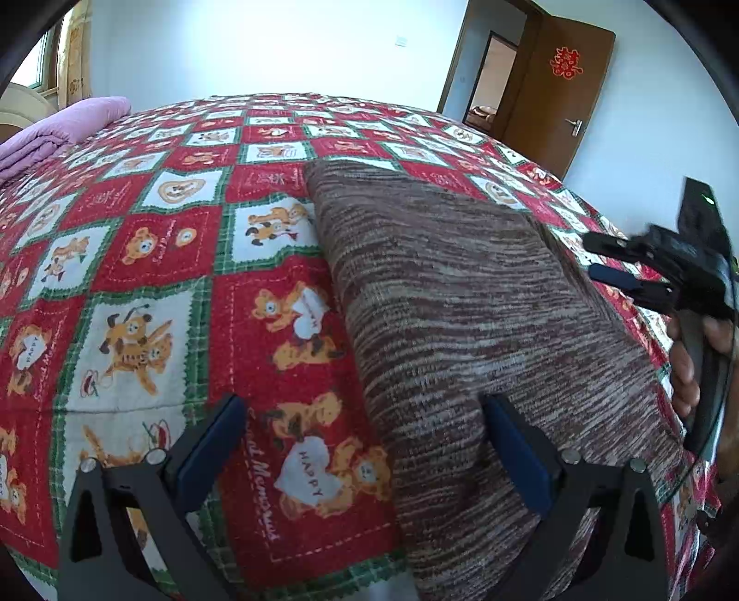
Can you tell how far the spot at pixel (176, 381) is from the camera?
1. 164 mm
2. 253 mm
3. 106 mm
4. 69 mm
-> 3
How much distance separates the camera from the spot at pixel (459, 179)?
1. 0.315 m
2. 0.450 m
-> 1
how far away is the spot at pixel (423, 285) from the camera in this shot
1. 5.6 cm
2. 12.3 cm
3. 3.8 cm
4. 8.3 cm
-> 2
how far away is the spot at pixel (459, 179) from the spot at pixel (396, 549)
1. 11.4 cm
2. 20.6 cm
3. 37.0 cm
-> 3
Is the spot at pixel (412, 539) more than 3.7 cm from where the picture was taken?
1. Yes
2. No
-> 1
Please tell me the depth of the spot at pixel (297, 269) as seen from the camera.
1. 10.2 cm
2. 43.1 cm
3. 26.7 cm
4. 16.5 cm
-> 4
